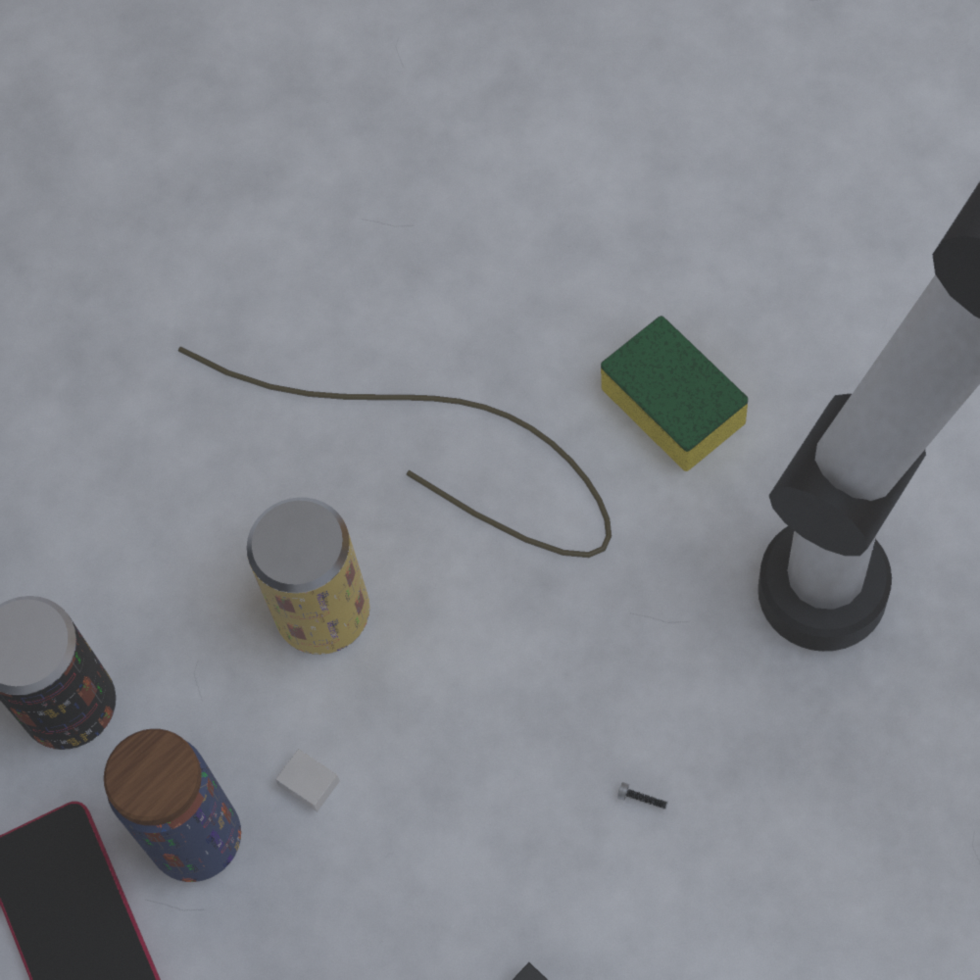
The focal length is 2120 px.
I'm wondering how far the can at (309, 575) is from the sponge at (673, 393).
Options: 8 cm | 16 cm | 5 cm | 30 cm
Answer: 30 cm
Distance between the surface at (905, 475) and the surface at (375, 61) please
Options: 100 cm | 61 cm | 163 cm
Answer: 61 cm
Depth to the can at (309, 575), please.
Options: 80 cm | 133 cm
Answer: 133 cm
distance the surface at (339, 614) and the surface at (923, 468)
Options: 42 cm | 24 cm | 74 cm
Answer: 42 cm
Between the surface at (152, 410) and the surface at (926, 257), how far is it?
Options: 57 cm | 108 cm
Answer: 57 cm
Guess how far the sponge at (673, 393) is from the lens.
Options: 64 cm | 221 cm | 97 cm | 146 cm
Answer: 146 cm
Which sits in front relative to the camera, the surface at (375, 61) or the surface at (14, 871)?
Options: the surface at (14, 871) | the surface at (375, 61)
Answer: the surface at (14, 871)
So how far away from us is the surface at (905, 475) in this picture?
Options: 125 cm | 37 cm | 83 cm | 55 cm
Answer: 125 cm
